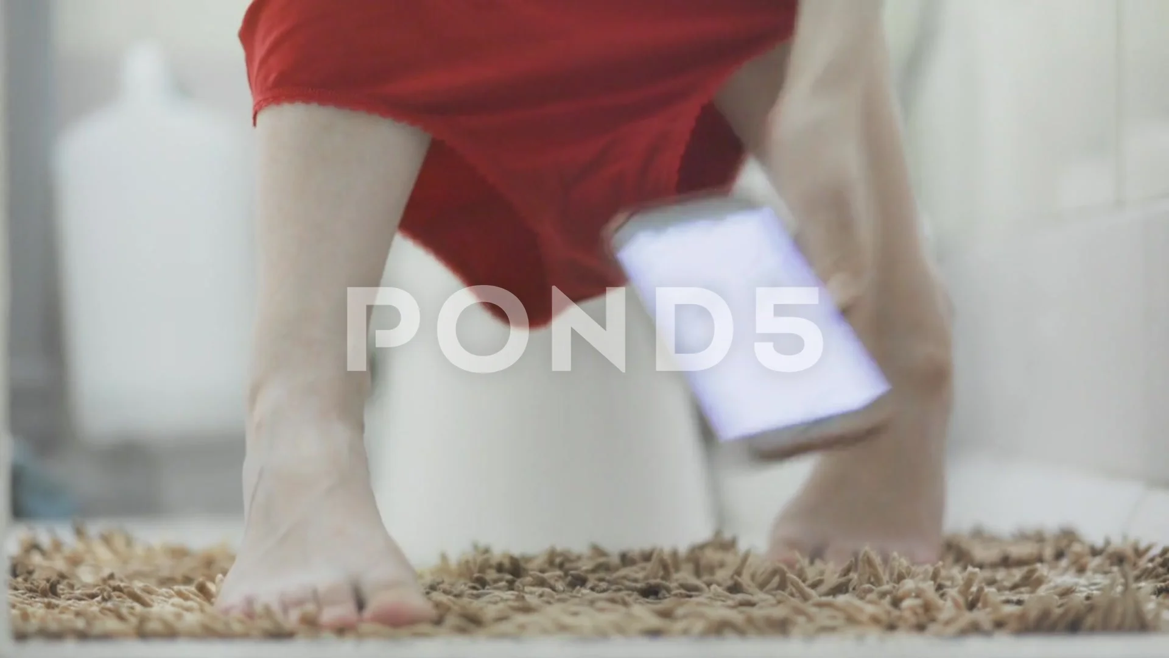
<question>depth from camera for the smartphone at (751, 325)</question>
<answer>73.3 cm</answer>
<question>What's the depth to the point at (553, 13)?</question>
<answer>77.5 cm</answer>
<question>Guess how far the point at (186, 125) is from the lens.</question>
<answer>88.5 cm</answer>
